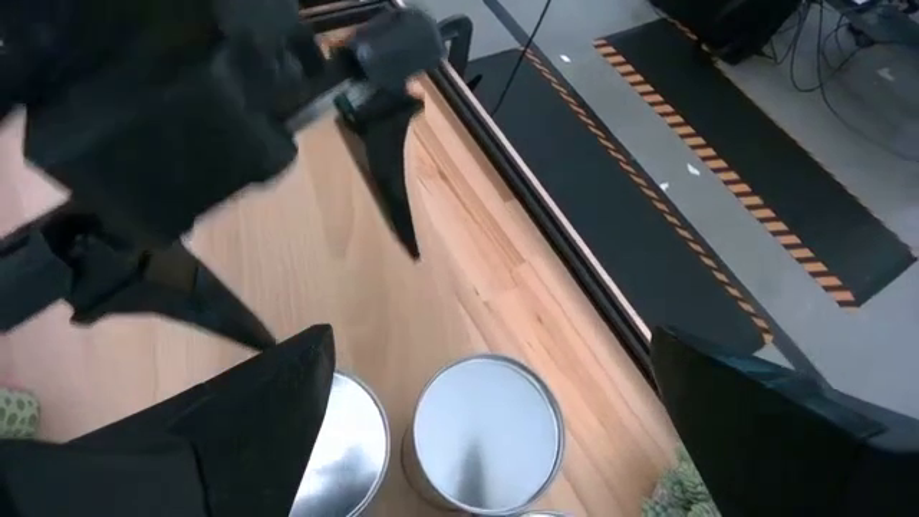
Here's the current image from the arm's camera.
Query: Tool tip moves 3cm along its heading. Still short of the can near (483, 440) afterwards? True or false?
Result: True
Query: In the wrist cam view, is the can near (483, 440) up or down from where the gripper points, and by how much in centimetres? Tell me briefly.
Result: Approximately 9cm down.
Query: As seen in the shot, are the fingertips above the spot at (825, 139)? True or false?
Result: False.
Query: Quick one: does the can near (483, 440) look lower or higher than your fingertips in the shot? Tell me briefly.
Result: The can near (483, 440) is lower in the shot.
